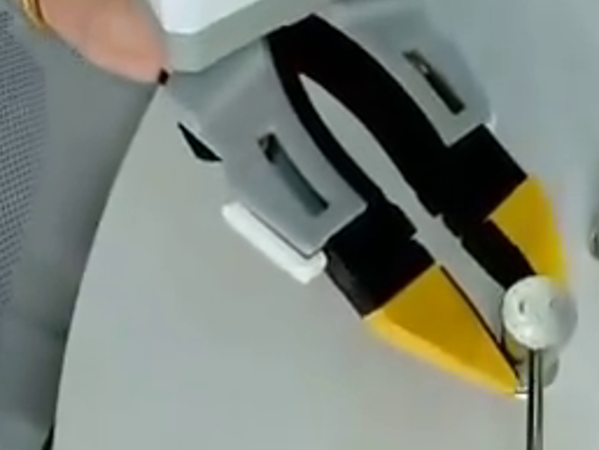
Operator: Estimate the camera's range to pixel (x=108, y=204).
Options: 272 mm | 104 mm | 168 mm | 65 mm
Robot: 272 mm
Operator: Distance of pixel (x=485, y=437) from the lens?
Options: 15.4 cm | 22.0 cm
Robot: 15.4 cm
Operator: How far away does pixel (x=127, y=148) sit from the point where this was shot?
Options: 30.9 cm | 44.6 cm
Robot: 30.9 cm
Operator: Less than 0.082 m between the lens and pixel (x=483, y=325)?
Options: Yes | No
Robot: No
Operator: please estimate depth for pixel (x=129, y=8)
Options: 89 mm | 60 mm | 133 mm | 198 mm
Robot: 133 mm
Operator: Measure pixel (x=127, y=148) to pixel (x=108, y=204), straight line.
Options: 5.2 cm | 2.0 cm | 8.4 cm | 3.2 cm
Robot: 5.2 cm
